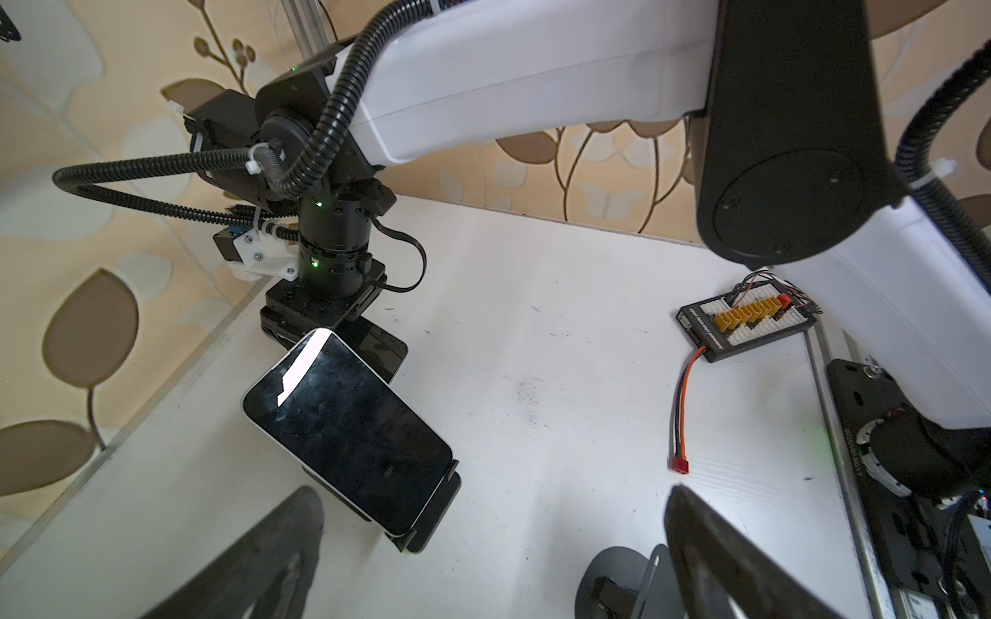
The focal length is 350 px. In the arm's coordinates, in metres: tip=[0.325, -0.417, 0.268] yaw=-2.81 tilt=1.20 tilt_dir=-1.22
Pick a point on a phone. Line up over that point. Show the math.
Phone: pixel (321, 403)
Where the gripper would land: (511, 591)
Offset right in the picture ≈ -0.125 m
Offset up in the picture ≈ 0.086 m
Picture right, in the arm's axes = (cos(yaw), sin(yaw)) = (cos(-2.81), sin(-2.81)) = (-0.946, -0.326)
Picture up, in the arm's axes = (-sin(yaw), cos(yaw)) = (0.326, -0.946)
Move = offset right × picture right + offset up × picture up = -0.125 × (-0.946, -0.326) + 0.086 × (0.326, -0.946) = (0.146, -0.041) m
New position = tip + move = (0.325, -0.417) + (0.146, -0.041) = (0.471, -0.458) m
Distance to move = √(0.146² + (-0.041)²) = 0.152 m
Lined up before moving (within 0.02 m)? 0.152 ≥ 0.02, so no
